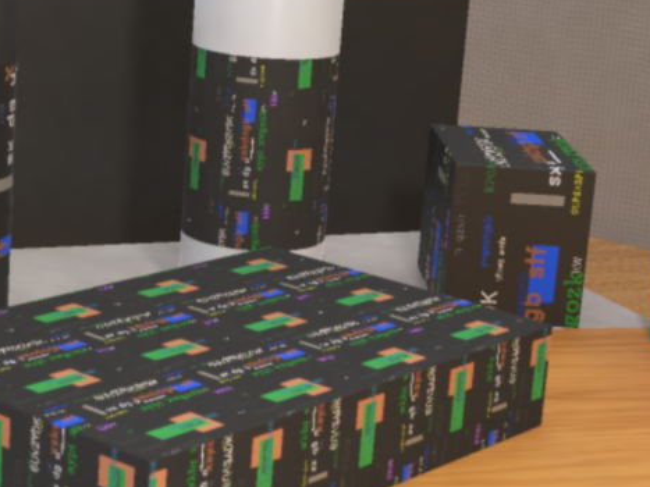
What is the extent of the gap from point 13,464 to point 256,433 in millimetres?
102

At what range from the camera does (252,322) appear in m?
0.920

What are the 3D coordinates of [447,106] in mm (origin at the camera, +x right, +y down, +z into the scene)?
(90, -101, 1402)

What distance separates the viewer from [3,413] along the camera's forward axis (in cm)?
78.1

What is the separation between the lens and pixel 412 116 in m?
1.391

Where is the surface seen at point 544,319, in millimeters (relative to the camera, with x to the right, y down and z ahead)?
(133, 46, 1151)

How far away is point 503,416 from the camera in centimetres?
93.7

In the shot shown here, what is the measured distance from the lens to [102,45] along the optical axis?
4.172ft

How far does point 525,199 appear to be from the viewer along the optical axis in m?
1.131

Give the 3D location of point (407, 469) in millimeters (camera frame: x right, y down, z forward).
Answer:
(38, 105, 878)

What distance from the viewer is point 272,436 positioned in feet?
2.590

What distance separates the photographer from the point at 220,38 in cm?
109.3

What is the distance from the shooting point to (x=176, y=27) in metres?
1.292
